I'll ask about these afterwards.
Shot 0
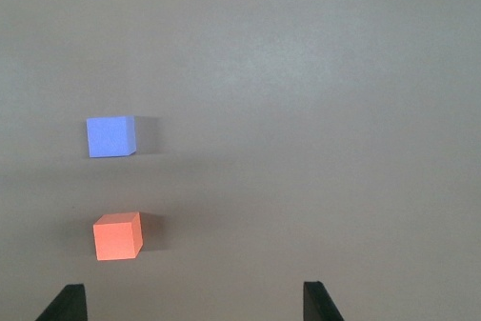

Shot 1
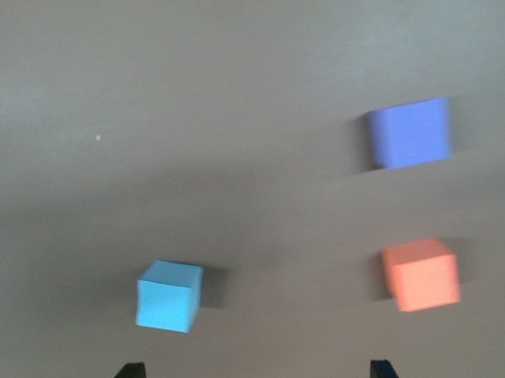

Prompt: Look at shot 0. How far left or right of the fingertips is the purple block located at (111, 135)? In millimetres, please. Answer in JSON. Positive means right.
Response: {"right_mm": -149}

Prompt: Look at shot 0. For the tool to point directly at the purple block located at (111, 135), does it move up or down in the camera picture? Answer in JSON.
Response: {"estimate": "up"}

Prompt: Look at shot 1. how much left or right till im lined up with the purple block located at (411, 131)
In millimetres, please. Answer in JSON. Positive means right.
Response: {"right_mm": 139}

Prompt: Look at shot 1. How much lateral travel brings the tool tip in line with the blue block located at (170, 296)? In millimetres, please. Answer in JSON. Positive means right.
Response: {"right_mm": -117}

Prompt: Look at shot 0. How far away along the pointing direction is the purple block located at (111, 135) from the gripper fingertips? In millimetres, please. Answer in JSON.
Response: {"estimate_mm": 406}

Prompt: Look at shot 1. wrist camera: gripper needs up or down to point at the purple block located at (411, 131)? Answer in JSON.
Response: {"estimate": "up"}

